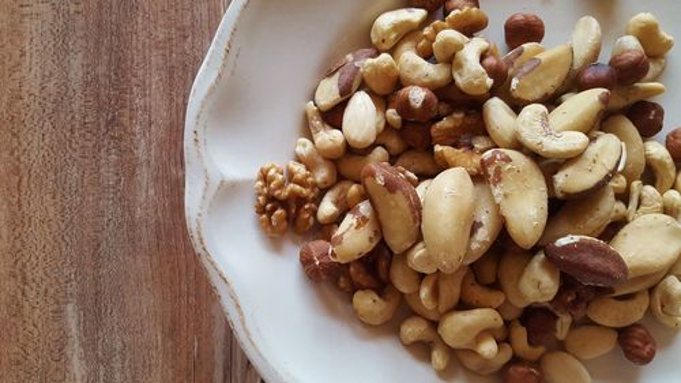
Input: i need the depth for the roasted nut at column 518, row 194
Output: Estimated at 41.0 cm.
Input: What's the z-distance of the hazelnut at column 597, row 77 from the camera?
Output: About 42.9 cm.
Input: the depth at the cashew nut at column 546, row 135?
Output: It's about 41.2 cm away.
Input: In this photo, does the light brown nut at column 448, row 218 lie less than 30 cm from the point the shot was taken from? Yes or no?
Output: no
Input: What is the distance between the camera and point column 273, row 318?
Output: Point column 273, row 318 sits about 43.3 cm away.
